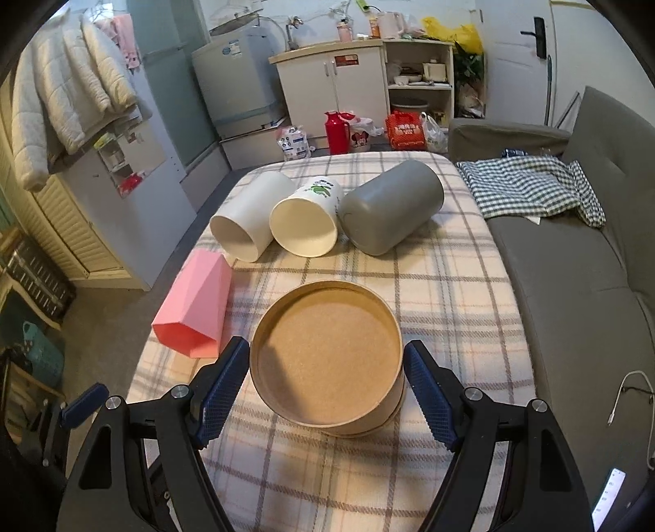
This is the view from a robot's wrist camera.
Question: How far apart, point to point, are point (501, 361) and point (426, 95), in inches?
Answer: Approx. 76.9 inches.

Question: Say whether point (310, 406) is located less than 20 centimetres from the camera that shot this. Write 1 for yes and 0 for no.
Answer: 1

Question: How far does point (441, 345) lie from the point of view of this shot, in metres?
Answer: Approx. 0.185 metres.

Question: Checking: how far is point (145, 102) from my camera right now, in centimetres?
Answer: Approx. 79.8 centimetres.

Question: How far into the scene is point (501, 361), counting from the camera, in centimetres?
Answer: Approx. 16.1 centimetres.

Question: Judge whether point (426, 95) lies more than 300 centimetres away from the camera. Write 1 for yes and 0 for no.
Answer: 0

